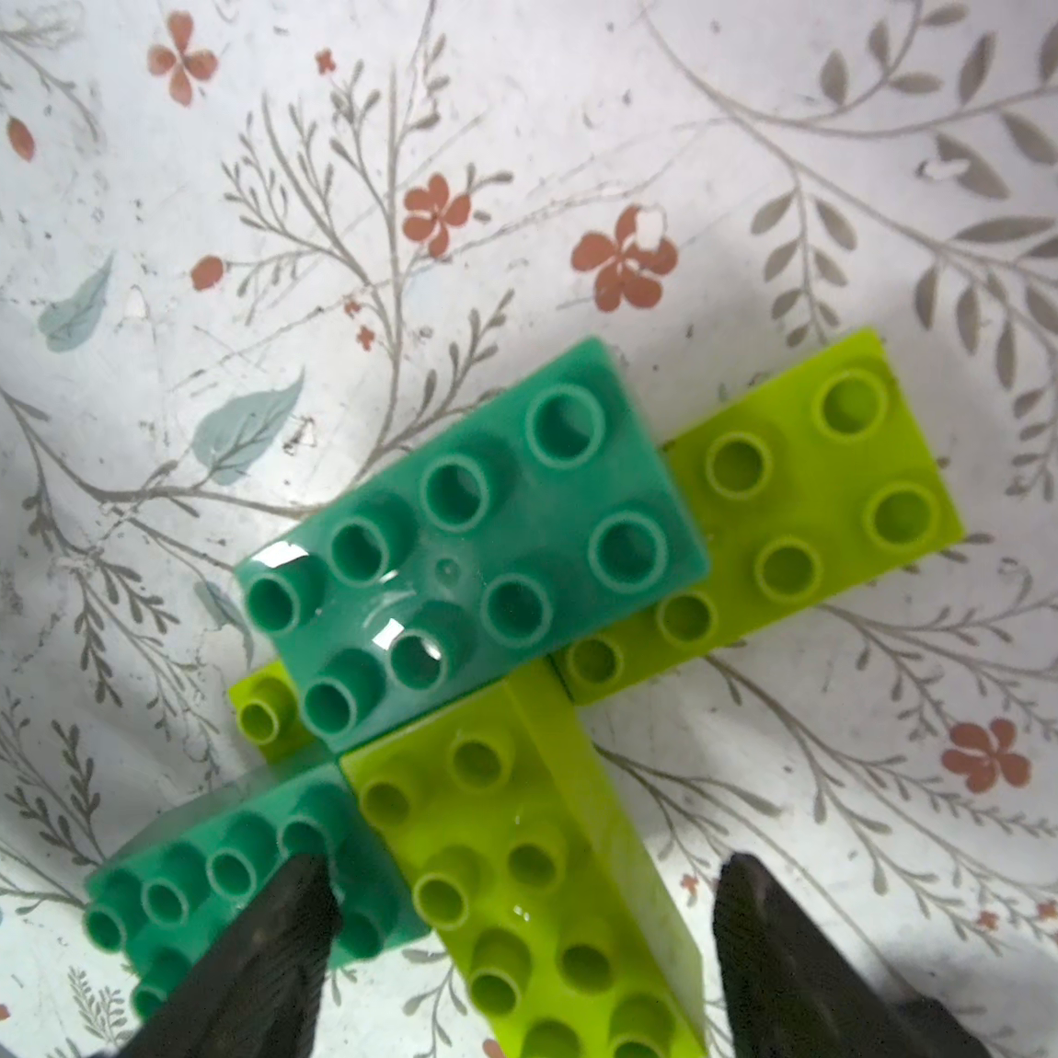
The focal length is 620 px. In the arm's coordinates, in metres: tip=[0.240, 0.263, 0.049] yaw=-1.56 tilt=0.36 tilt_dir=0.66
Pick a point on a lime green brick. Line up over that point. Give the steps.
Lime green brick: at (810, 485)
Going straight down, the gripper lands at: (527, 893)
Offset right in the image: about 0.038 m
Offset up in the image: about 0.060 m
Image right, in the arm's axes = (cos(yaw), sin(yaw)) = (cos(-1.56), sin(-1.56)) = (0.011, -1.000)
Image up, in the arm's axes = (-sin(yaw), cos(yaw)) = (1.000, 0.011)
Move = offset right * image right + offset up * image up = 0.038 * (0.011, -1.000) + 0.060 * (1.000, 0.011) = (0.060, -0.037) m
Target = tip + move = (0.240, 0.263) + (0.060, -0.037) = (0.300, 0.226) m
Length of the move = sqrt(0.060^2 + (-0.037)^2) = 0.070 m
Lined up to begin with (within 0.02 m)? 0.070 >= 0.02, so no
